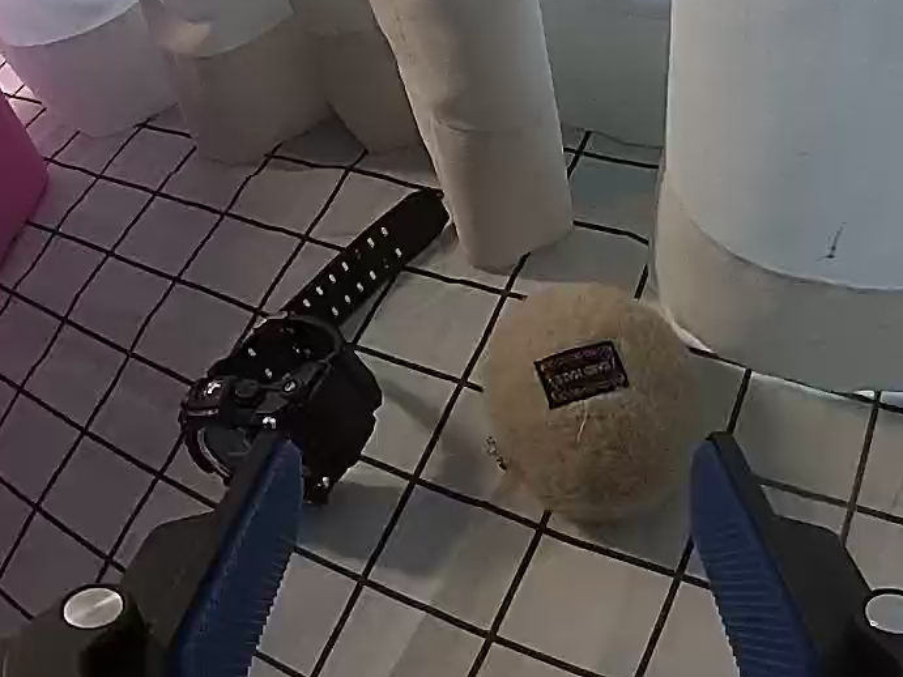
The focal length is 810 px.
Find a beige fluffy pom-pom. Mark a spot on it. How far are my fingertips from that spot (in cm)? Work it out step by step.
Where the fingertips would meet: pixel (502, 489), depth ~ 12.9 cm
Beige fluffy pom-pom: pixel (593, 403), depth ~ 22.1 cm
Forward = object depth - fingertip depth = 22.1 - 12.9 = 9.2 cm
Right of the fingertips ~ 2.6 cm
Down from the fingertips ~ 0.1 cm
Total distance = sqrt(forward**2 + right**2 + down**2) = sqrt(9.2**2 + 2.6**2 + 0.1**2) = 9.6 cm
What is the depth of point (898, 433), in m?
0.240
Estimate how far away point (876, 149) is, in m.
0.175
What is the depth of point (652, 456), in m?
0.218
